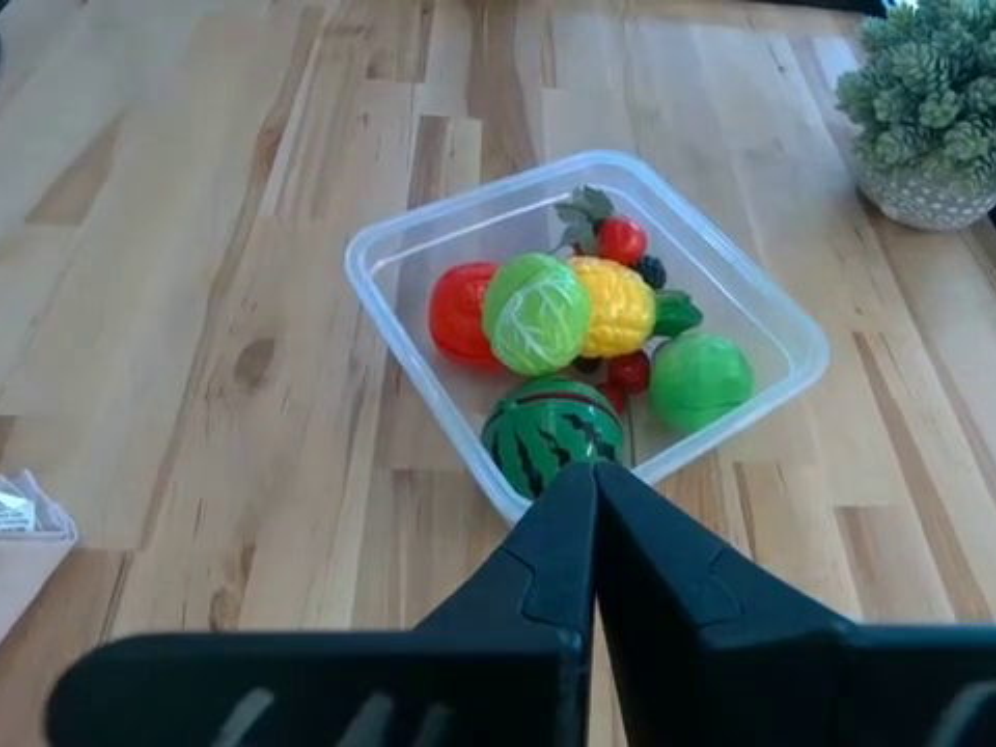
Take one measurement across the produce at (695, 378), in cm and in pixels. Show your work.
Actual span: about 4.9 cm
Endpoints: (652, 402), (741, 353)
Span in the image = sqrt((741 - 652)^2 + (402 - 353)^2) = 102 px
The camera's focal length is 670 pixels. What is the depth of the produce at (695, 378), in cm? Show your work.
Distance from the camera = focal length * actual span / span in the image = 670 * 4.9 / 102 = 32.2 cm
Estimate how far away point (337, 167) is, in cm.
46.5
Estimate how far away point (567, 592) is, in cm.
6.4
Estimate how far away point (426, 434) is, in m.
0.345
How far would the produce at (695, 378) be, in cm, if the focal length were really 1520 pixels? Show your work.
Distance from the camera = focal length * actual span / span in the image = 1520 * 4.9 / 102 = 73.0 cm
